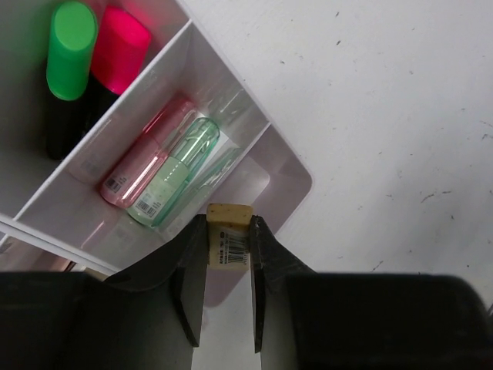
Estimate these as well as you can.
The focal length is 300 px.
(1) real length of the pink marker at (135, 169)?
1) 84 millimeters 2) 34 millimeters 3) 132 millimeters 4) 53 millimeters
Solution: 1
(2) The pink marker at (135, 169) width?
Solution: 23 millimeters
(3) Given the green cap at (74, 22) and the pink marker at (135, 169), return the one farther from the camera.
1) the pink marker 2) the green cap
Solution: 1
